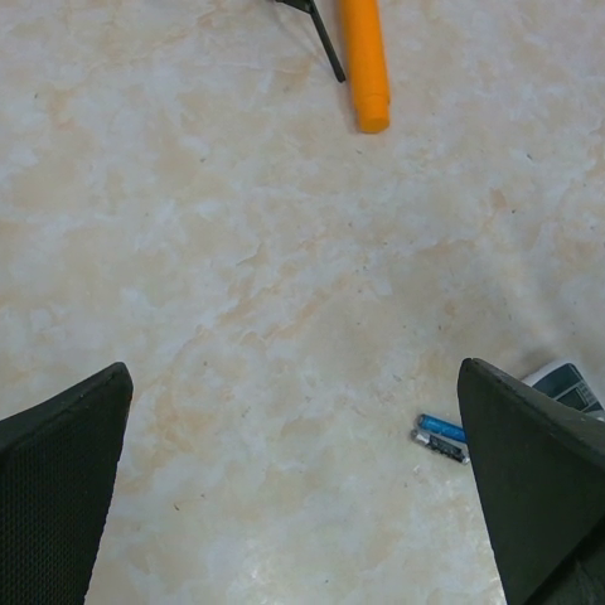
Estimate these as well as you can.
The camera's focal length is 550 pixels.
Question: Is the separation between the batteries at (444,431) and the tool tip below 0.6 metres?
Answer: Yes

